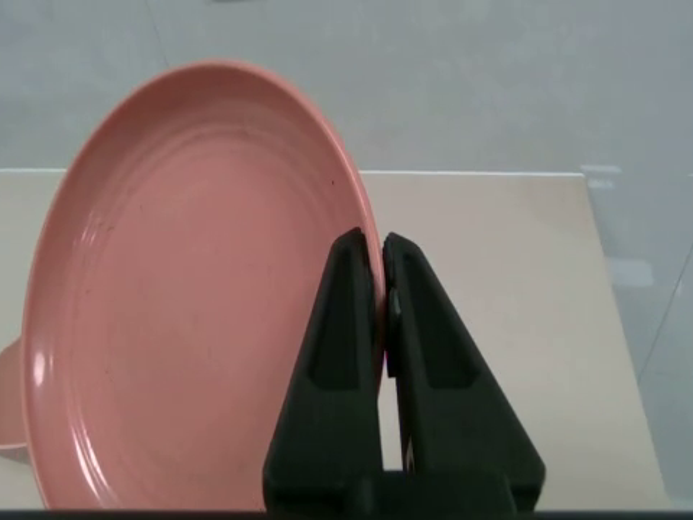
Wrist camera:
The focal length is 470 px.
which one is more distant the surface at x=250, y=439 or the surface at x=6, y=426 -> The surface at x=6, y=426.
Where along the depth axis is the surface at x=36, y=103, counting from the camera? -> 0.853 meters.
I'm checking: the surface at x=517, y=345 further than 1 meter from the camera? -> Nope.
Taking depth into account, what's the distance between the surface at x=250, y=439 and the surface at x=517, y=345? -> 0.330 meters.
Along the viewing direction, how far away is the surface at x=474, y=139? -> 0.665 meters.
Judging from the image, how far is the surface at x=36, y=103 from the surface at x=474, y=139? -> 0.777 meters.
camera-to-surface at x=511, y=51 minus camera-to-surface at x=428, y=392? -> 0.503 meters.
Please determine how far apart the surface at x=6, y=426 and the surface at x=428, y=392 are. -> 0.452 meters.
